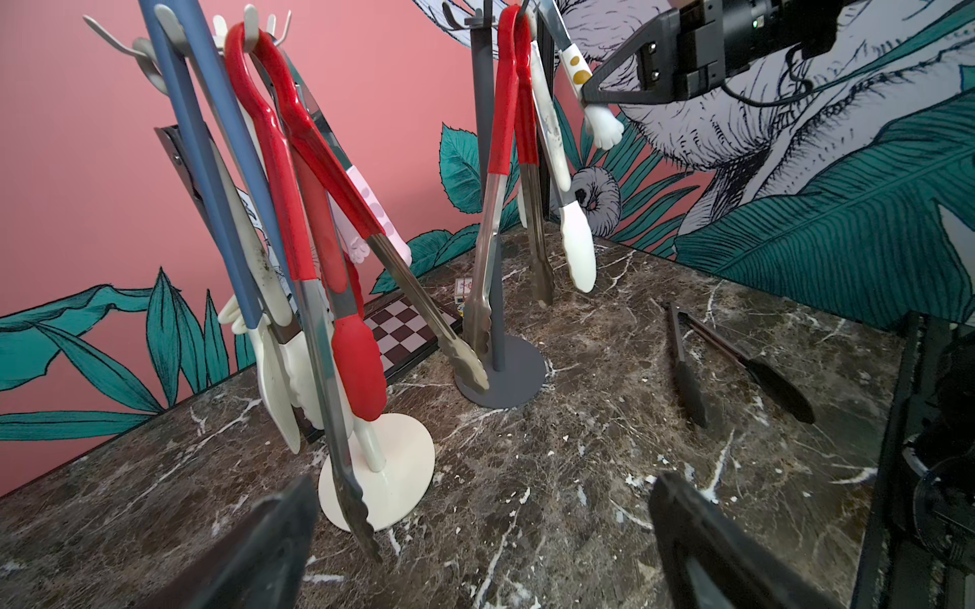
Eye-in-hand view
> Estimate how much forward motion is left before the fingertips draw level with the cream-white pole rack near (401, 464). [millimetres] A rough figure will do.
223
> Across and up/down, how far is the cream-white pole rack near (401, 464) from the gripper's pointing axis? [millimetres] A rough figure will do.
95 to the left, 273 down
